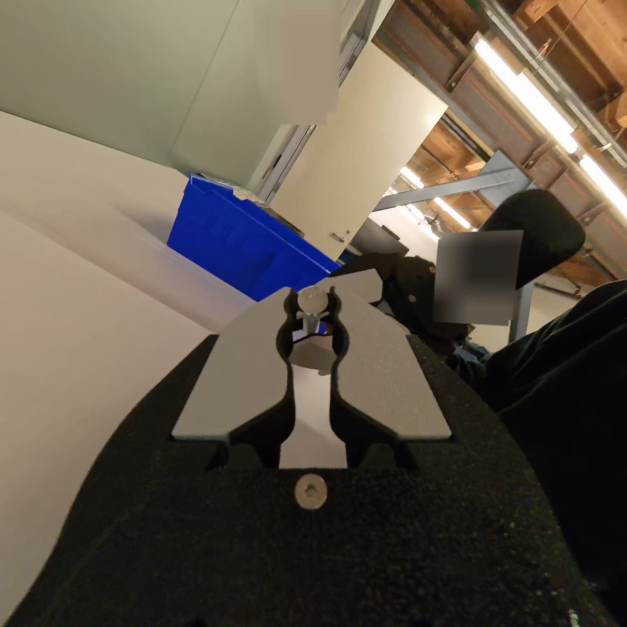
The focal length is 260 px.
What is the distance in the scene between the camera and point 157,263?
0.313 m

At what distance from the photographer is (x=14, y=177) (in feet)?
0.899

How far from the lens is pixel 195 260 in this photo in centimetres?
37.5

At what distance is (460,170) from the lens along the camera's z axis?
4.639 meters

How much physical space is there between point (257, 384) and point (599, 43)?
13.153 feet

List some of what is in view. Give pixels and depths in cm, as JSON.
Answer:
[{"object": "blue bin", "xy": [237, 244], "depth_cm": 35.9}, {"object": "cream cabinet door", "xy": [356, 169], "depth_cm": 259.6}]

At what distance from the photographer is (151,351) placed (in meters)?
0.197

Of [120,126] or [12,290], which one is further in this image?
[120,126]

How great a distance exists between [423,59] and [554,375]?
145.52 inches

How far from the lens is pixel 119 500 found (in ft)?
0.170

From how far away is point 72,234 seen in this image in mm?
257

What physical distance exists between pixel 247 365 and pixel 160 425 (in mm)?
27

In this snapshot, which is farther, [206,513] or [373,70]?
[373,70]

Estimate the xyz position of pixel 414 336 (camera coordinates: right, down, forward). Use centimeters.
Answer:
(3.7, 0.8, 9.6)

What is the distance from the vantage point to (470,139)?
10.444ft

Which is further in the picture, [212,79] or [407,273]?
[212,79]

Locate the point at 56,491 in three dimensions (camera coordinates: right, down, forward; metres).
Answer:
(-0.105, 0.073, 0.108)

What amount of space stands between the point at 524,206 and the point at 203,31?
3.080ft
